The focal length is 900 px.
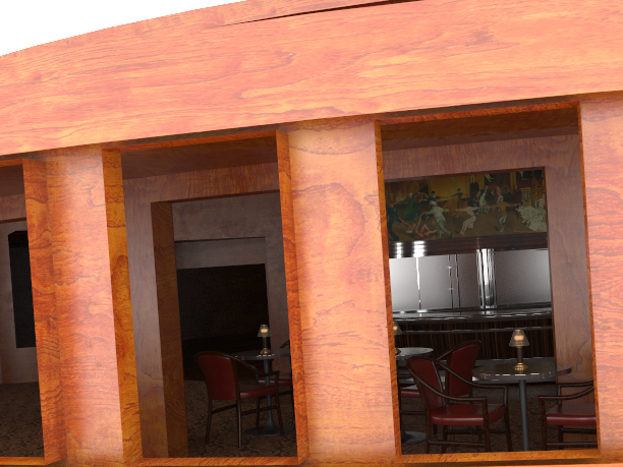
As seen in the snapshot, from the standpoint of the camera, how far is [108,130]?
161 inches

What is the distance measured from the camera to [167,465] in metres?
4.03

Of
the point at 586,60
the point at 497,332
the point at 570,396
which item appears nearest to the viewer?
the point at 586,60

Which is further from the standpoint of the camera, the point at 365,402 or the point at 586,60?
the point at 365,402

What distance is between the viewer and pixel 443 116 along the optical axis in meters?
3.79

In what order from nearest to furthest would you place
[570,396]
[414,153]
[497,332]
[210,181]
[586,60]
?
1. [586,60]
2. [570,396]
3. [414,153]
4. [210,181]
5. [497,332]

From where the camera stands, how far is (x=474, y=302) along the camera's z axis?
15.7 meters

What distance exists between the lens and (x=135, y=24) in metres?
7.35

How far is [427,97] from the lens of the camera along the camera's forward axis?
367 cm

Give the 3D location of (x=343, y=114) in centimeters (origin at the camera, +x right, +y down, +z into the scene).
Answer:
(13, -49, 375)

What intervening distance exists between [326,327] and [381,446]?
575mm

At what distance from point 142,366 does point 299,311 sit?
11.6ft

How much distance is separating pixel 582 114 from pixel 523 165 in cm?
247

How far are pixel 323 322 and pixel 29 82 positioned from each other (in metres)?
1.73

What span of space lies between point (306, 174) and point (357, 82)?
1.64 feet

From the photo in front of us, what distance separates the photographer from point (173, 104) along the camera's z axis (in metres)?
3.98

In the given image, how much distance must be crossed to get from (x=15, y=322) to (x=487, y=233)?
13.6m

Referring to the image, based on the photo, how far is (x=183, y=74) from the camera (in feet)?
13.0

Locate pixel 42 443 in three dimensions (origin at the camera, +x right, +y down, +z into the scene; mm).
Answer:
(-2495, 1950, 8458)

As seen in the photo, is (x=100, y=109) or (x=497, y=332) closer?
(x=100, y=109)

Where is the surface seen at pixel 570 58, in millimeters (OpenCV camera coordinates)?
(1018, -688, 3534)

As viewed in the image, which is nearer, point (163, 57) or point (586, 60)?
point (586, 60)

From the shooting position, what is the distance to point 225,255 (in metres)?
15.9
